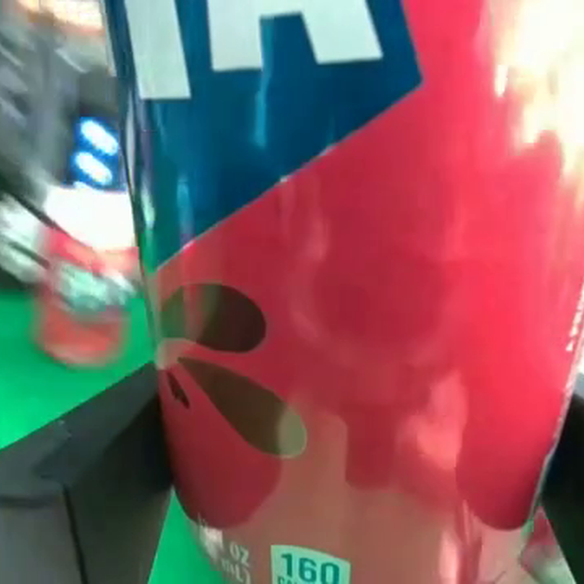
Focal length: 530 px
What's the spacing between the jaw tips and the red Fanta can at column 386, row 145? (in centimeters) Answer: 6.6 centimeters.
